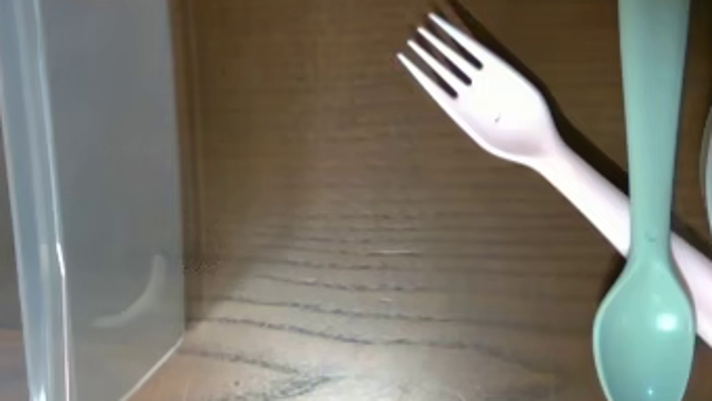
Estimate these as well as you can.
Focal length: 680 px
Give the depth of pixel 414,32 relative to the camera. (in centimetres) Leave out the unit.
22.8
Give the depth of pixel 257,241 relative to the camera. (in centimetres) Leave out the unit.
24.9
Give the depth of pixel 449,124 relative to the camera. (in centimetres) Leave out the unit.
23.0
Give the depth of pixel 337,51 relative to the camera. (in centimetres) Leave out the unit.
23.4
Give the depth of pixel 366,166 relative to the camera. (in centimetres) Leave out the unit.
23.7
Give the depth of pixel 516,308 relative to the camera. (in centimetres) Leave out the unit.
23.4
